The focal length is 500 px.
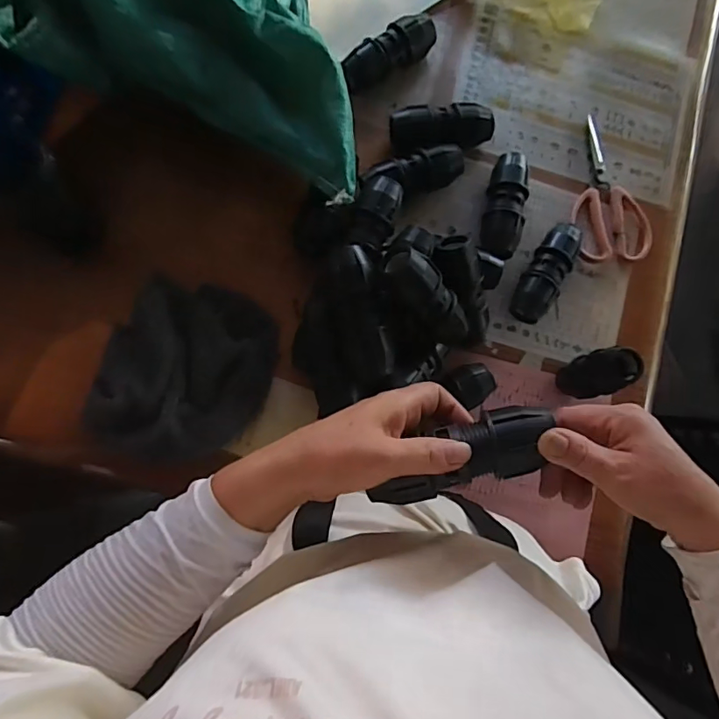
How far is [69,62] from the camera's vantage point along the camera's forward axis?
1.648 feet

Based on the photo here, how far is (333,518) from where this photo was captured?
1.329 feet

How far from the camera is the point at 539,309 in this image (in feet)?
1.780

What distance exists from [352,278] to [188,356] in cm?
18.3

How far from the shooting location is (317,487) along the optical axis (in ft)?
0.981

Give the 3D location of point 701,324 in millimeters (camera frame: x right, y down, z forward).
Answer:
(1070, -108, 1513)

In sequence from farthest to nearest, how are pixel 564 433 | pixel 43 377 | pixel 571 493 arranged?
pixel 43 377 > pixel 571 493 > pixel 564 433

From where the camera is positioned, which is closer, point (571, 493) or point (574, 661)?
point (574, 661)

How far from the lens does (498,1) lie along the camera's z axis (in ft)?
2.105

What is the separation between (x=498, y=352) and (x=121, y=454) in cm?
40.8

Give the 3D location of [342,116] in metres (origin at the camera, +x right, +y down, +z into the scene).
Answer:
(-0.014, -0.231, 0.505)

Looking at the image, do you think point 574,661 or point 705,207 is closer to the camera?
point 574,661

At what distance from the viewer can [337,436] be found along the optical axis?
299 mm

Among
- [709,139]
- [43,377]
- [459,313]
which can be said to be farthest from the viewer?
[709,139]

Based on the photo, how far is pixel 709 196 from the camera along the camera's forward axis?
154.1 cm

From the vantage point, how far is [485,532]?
401mm

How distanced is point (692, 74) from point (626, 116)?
0.406 ft

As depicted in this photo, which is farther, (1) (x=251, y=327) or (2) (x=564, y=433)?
(1) (x=251, y=327)

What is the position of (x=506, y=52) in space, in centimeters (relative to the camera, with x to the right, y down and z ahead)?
(18.6, -38.2, 64.8)

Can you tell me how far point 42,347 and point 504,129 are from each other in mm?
575

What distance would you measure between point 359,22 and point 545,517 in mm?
612

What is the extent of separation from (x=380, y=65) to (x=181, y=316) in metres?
0.354

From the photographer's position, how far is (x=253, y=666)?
0.738 feet
